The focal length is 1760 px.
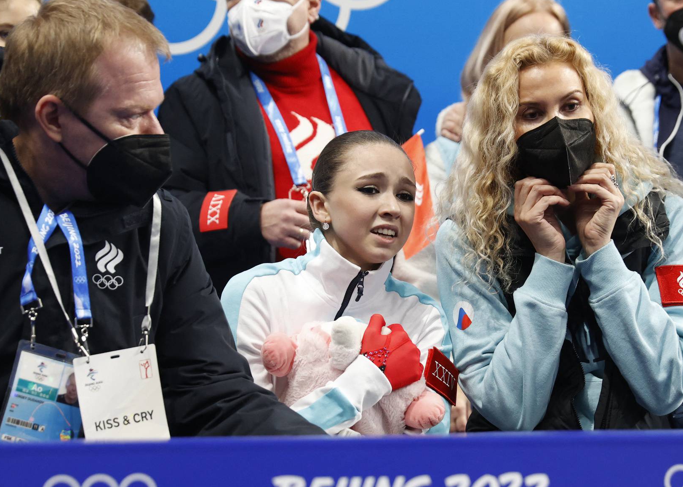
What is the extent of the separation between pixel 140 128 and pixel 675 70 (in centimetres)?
402

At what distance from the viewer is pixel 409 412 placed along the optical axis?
13.9 ft

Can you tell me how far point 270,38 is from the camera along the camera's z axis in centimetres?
672

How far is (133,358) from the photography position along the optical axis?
3635mm

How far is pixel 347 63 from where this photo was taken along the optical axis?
709 centimetres

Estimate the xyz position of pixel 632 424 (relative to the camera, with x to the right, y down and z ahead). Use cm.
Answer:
(71, 44, 428)

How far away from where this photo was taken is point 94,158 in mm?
3632

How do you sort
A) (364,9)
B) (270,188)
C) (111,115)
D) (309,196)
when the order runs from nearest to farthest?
(111,115) < (309,196) < (270,188) < (364,9)

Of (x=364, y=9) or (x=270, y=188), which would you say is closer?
(x=270, y=188)

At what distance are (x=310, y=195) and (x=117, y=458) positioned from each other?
307 centimetres

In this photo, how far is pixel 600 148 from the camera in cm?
478

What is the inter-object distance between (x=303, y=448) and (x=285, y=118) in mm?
4584

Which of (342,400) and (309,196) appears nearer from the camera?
(342,400)

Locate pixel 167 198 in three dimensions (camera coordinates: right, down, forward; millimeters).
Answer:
(-419, -107, 4236)

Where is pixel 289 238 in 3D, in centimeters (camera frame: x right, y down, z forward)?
(-17, -2, 582)

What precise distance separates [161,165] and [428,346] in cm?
128

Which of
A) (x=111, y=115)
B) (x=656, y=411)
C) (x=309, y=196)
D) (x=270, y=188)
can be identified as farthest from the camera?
(x=270, y=188)

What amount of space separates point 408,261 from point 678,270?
70.4 inches

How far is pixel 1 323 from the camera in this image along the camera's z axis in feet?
11.5

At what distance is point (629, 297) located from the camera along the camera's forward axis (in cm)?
427

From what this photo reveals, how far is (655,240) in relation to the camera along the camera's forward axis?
455 cm

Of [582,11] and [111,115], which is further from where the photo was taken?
[582,11]

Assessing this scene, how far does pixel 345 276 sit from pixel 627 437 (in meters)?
2.61
